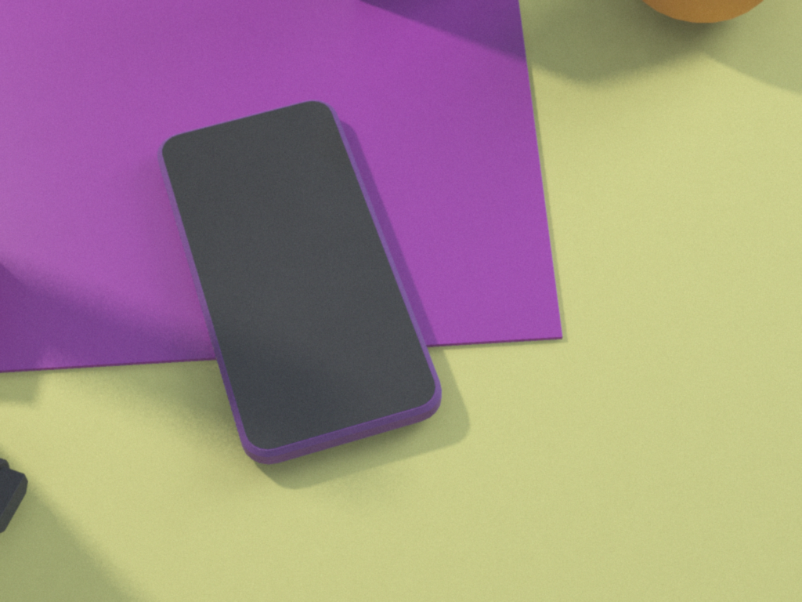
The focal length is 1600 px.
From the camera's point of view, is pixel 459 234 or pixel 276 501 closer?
pixel 276 501

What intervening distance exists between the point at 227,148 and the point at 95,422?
0.377ft

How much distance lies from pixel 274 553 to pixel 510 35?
232 mm

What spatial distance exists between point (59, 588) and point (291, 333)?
0.11 metres

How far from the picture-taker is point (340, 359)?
1.747 feet

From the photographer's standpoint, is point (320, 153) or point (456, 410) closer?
point (456, 410)

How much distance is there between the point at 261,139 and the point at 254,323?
3.15 inches

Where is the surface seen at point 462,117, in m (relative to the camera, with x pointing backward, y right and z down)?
(-0.600, 0.023, -0.069)

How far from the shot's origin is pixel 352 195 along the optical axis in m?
0.57

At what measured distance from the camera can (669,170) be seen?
58.5 centimetres

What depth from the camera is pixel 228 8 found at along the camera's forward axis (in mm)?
634

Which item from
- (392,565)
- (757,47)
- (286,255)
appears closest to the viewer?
(392,565)

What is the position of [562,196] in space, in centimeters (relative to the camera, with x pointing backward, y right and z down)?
(-58.0, 5.9, -3.8)

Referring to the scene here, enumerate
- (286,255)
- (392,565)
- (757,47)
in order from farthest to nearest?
(757,47), (286,255), (392,565)

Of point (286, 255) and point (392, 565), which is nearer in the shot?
point (392, 565)

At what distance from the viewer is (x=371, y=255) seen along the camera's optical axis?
0.56m

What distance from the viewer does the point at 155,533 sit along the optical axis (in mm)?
510

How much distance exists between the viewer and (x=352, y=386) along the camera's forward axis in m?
0.53

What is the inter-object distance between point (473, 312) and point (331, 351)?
53 millimetres

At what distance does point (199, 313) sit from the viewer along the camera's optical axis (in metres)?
0.55

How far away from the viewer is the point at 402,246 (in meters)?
0.57

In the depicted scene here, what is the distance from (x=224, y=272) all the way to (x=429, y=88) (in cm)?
11.4

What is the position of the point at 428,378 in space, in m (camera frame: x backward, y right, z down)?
(-0.528, 0.009, 0.025)
